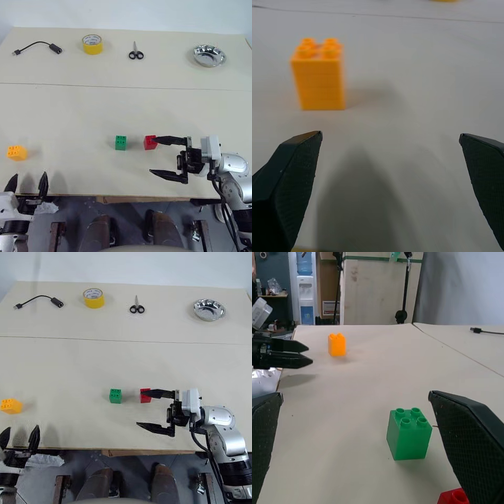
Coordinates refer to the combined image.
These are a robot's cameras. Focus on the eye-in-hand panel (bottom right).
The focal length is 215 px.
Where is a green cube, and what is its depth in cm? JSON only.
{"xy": [409, 434], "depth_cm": 19.5}
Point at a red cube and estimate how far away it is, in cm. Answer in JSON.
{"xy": [454, 502], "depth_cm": 12.7}
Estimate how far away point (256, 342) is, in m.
0.34
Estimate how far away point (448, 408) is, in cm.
8.6
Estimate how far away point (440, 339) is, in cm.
60.7
